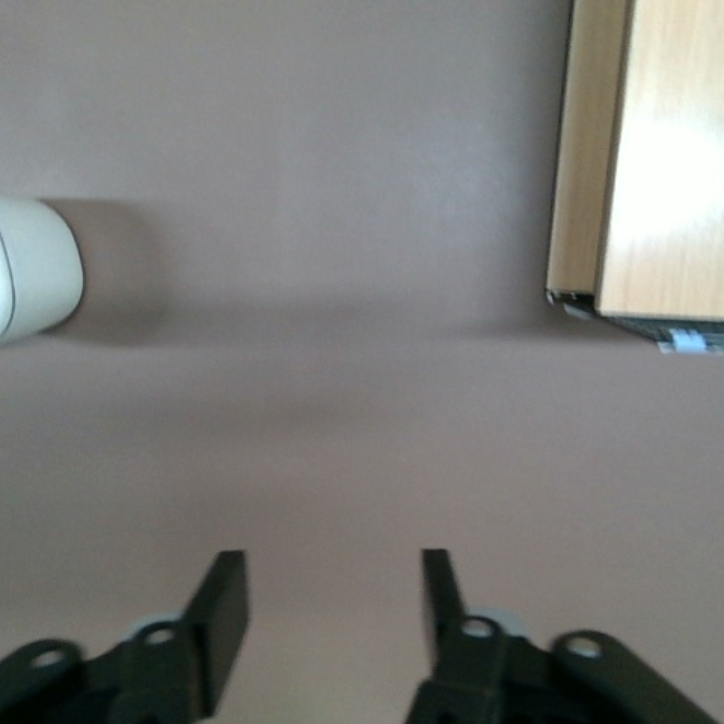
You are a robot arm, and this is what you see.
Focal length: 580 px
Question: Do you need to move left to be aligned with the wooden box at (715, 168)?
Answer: no

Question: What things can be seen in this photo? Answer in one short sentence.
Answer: A rounded white object, a light wood-look piece with a dark lower edge, and two black gripper fingers are in view against a plain greyish surface.

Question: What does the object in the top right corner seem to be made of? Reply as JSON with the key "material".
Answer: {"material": "wood"}

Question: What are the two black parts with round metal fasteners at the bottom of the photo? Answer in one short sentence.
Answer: They are the fingers of a gripper.

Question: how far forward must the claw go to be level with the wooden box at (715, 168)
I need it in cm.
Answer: 23.7 cm

